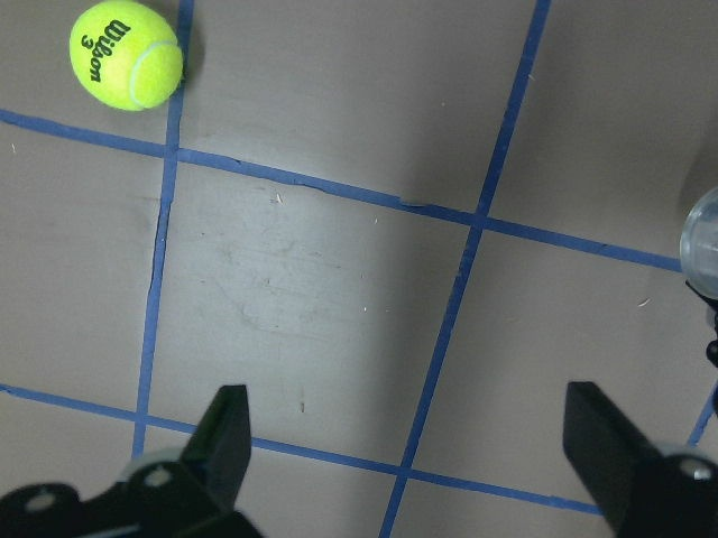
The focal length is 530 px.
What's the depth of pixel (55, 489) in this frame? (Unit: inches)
Maybe 3.8 inches.
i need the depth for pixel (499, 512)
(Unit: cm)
Maybe 48.8 centimeters.
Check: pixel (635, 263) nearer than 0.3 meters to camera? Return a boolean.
False
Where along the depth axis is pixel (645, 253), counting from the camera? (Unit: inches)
Roughly 16.2 inches from the viewpoint.
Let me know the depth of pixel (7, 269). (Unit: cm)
Around 42.3 centimeters.
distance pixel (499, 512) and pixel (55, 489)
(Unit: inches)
Roughly 18.5 inches in a straight line.
